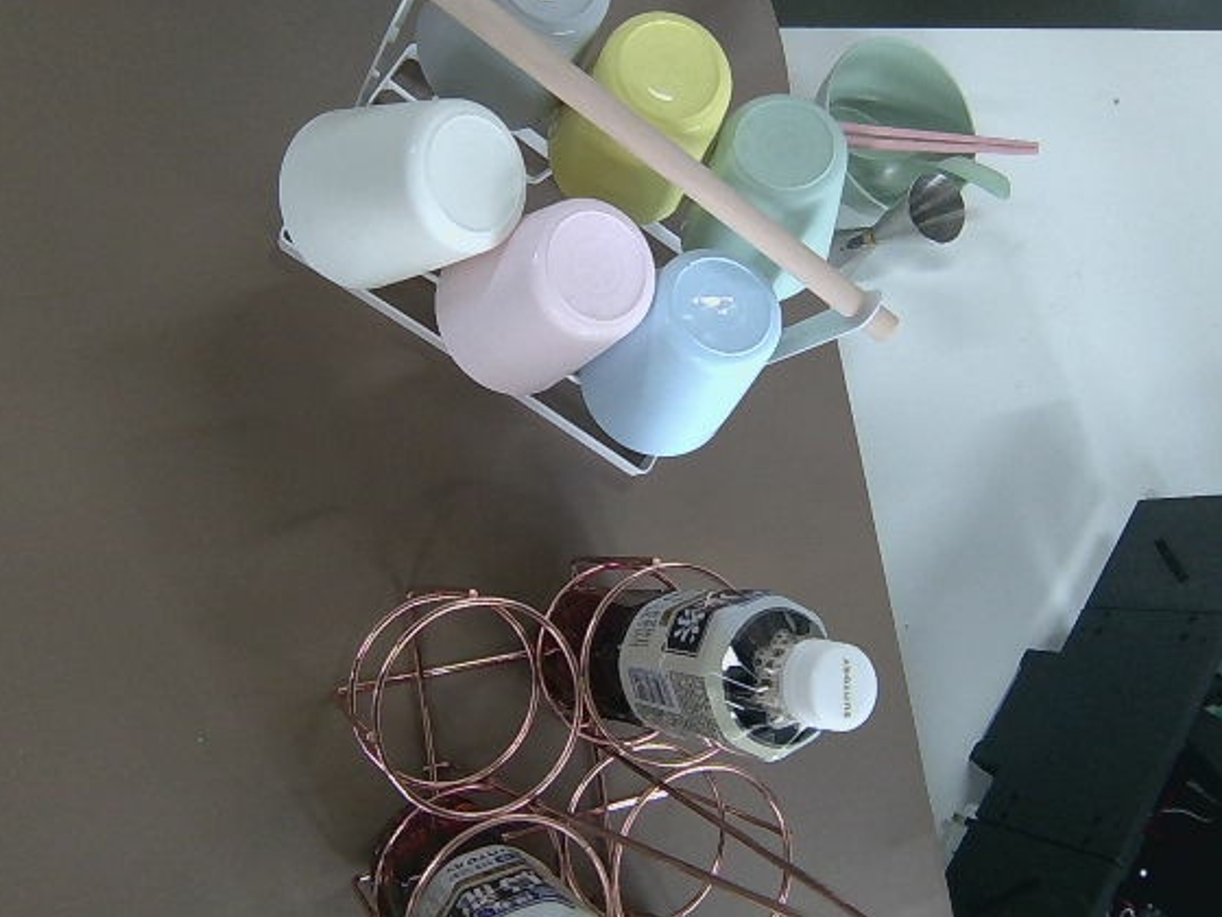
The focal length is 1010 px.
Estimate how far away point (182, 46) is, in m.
0.50
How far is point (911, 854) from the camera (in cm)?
59.9
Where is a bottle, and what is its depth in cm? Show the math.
Location: (738, 671)
Edge pixels: (715, 742), (754, 590)
Size in the image = √((754 - 715)² + (742 - 590)²) = 157 px
Real size ≈ 5.9 cm
Depth = focal length · real size / size in the image = 1010 · 5.9 / 157 = 38.0 cm
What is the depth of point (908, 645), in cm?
74.4
